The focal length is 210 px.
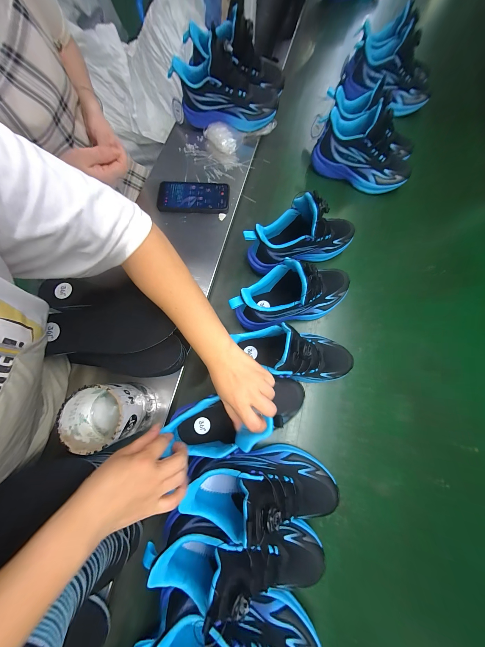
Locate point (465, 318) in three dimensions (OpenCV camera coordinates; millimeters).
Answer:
(530, -12, 497)

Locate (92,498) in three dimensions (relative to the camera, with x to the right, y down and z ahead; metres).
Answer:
(-0.145, 0.170, 0.203)

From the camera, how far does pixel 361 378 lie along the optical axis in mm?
425

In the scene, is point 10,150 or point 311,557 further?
point 311,557

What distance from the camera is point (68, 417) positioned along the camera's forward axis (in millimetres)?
281

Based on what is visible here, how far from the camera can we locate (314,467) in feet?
1.119

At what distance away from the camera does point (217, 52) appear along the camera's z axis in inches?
17.42

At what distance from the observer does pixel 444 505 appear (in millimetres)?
367

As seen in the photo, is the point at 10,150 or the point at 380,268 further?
the point at 380,268

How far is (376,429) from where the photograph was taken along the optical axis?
39.9cm

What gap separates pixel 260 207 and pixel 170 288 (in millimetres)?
403

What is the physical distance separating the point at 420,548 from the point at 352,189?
30.03 inches

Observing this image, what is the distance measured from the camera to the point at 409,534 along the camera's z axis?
360 mm

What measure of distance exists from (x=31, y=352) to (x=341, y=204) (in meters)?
0.729

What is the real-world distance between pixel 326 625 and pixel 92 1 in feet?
9.140

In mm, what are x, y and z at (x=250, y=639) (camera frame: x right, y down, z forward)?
(9, 390, 259)

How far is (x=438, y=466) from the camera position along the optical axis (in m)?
0.384

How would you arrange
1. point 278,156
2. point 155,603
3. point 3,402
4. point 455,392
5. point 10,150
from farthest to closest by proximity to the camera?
1. point 278,156
2. point 455,392
3. point 155,603
4. point 3,402
5. point 10,150

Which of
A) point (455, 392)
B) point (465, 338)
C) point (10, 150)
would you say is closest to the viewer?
point (10, 150)

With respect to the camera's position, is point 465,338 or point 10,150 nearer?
point 10,150

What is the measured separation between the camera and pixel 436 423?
16.05 inches

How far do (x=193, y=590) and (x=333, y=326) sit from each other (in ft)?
1.522

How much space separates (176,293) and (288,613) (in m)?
0.477
